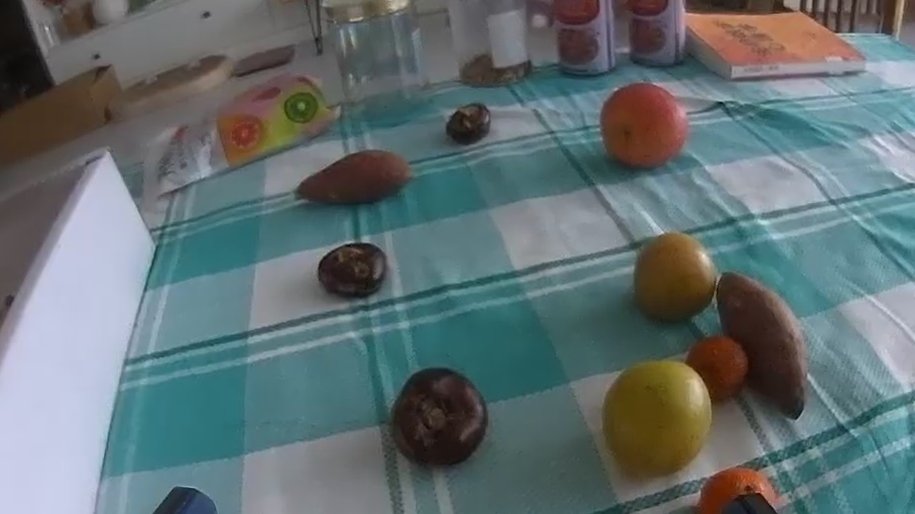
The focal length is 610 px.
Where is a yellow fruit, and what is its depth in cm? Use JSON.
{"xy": [655, 405], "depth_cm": 24.8}
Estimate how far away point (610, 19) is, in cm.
56.8
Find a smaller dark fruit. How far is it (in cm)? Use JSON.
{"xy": [468, 123], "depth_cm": 51.2}
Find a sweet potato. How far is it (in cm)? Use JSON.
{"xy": [754, 315], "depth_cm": 28.8}
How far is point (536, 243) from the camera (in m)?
0.406
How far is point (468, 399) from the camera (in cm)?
28.9
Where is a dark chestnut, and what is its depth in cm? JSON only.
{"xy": [440, 414], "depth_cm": 28.4}
